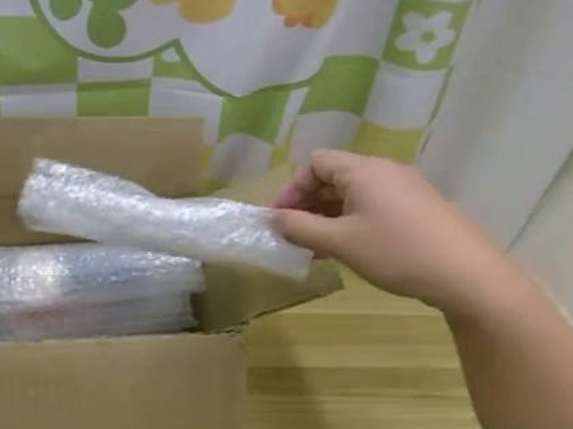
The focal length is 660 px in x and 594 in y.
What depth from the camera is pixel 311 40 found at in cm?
61.2

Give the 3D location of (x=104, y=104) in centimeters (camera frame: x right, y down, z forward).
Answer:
(-17.4, -11.9, 62.3)

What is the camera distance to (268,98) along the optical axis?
2.180 ft

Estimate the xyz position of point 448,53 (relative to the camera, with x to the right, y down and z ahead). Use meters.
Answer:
(0.142, -0.163, 0.671)

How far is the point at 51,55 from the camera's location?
565 mm

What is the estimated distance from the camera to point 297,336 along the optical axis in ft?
2.323

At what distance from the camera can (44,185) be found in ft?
1.352

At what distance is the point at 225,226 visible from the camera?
41.3 cm

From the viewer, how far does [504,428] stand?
1.177 feet

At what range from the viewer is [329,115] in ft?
2.352

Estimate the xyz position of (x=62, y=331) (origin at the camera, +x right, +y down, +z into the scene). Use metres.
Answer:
(-0.185, 0.109, 0.526)

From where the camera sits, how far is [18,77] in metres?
0.579
